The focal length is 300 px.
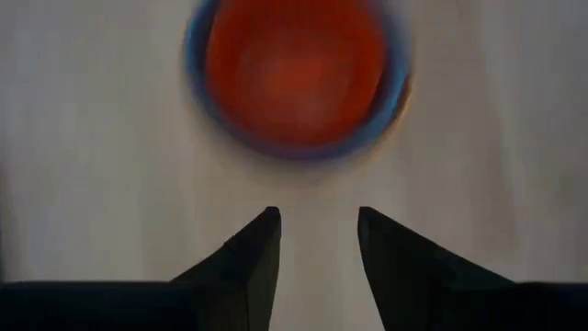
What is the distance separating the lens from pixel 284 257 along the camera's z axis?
0.912 feet

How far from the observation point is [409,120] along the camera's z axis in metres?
0.29

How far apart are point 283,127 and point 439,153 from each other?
6.10 inches

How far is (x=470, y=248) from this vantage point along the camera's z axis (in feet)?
0.92

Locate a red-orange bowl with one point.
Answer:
(294, 69)

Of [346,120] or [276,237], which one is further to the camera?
[346,120]

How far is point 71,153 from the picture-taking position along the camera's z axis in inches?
11.06

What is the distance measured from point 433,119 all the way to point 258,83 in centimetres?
17.0

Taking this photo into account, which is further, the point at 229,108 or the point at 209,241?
the point at 209,241

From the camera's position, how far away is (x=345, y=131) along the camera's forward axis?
0.758 feet

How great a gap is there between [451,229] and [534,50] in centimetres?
19.6

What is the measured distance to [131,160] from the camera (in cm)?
28.1

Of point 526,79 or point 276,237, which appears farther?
point 526,79

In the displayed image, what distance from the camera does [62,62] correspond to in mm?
285

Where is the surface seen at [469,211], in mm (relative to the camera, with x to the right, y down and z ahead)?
(165, 42, 282)

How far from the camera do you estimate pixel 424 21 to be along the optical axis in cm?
29.2

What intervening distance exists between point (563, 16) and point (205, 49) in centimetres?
34.7

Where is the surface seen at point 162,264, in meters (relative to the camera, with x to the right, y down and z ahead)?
(-0.126, 0.090, 0.277)
